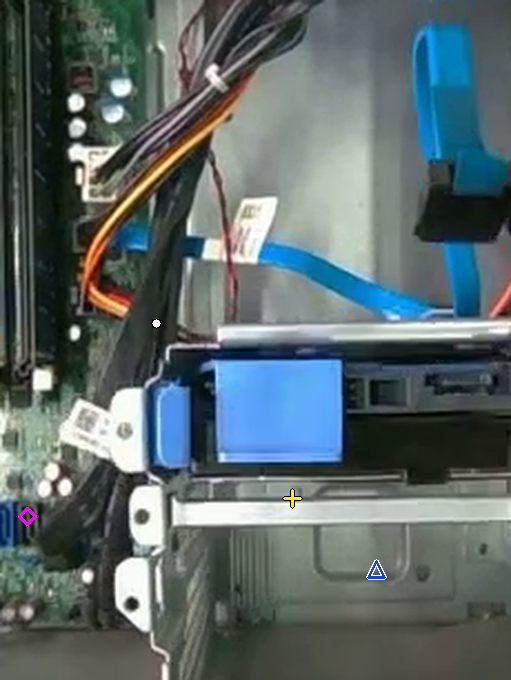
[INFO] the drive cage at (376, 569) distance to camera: 32.9 cm
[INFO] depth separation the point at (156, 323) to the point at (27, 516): 5.3 cm
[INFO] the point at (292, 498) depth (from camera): 18.6 cm
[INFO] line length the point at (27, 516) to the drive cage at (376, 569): 13.2 cm
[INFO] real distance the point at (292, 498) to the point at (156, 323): 9.5 cm
